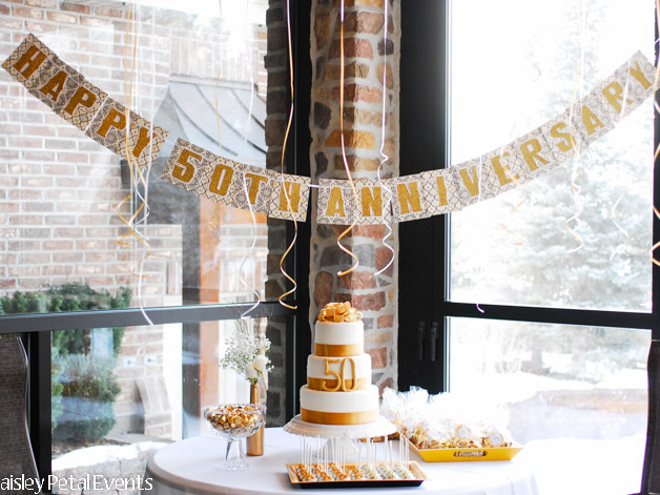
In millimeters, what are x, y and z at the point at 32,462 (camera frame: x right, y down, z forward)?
(-906, 655, 2493)

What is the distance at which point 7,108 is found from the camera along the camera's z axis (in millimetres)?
2788

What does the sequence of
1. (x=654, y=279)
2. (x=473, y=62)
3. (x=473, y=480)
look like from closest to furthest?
(x=473, y=480) → (x=654, y=279) → (x=473, y=62)

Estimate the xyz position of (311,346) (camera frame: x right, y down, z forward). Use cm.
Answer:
(-8, 41, 341)

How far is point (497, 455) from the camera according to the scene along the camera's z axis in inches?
91.5

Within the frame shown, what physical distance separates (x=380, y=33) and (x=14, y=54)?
4.57 feet

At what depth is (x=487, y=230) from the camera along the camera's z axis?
10.3 ft

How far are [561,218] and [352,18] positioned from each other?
1.12 metres

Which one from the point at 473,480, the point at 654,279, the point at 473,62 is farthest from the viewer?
the point at 473,62

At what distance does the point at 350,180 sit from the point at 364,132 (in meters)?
0.43

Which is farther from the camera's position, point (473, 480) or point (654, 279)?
point (654, 279)

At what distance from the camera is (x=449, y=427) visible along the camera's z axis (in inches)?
95.5

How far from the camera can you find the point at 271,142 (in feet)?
11.3

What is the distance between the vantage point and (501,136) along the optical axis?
3.12m

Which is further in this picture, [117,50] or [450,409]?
[117,50]

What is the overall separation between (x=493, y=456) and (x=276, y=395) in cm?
137

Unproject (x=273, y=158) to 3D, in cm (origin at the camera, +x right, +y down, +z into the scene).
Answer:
(-24, -38, 345)

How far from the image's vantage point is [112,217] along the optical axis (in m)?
2.98

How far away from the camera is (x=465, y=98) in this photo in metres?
3.22

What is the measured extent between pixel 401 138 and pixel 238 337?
1.21m

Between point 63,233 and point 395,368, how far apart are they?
140 cm

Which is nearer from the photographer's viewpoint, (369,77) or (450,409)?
(450,409)

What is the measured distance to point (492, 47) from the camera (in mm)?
3145
